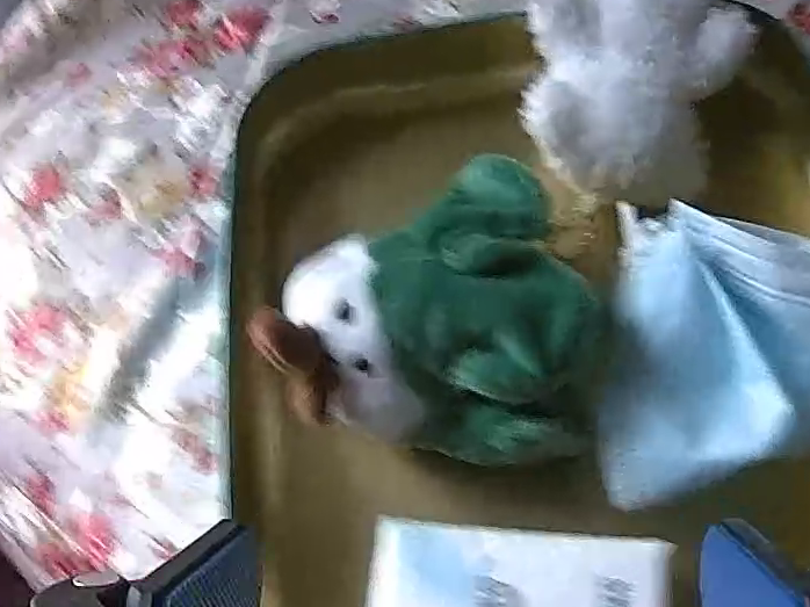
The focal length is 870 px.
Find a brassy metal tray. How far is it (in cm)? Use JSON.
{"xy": [366, 129], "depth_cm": 31.1}
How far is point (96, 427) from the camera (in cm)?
26.9
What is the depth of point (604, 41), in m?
0.267
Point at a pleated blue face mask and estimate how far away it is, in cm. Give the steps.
Pixel: (740, 327)
Edge pixels: (723, 477), (756, 226)
Apparent span = sqrt((756 - 723)^2 + (477 - 226)^2) = 253 px
Actual span ≈ 6.8 cm
Depth = focal length * actual span / apparent span = 870 * 6.8 / 253 = 23.4 cm
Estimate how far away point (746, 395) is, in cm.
21.9
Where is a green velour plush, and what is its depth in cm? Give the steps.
Pixel: (494, 327)
Edge pixels: (391, 340), (591, 288)
Apparent span = sqrt((591 - 391)^2 + (340 - 288)^2) = 207 px
Actual span ≈ 5.1 cm
Depth = focal length * actual span / apparent span = 870 * 5.1 / 207 = 21.4 cm
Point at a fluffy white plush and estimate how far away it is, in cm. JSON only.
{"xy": [637, 40], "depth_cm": 26.4}
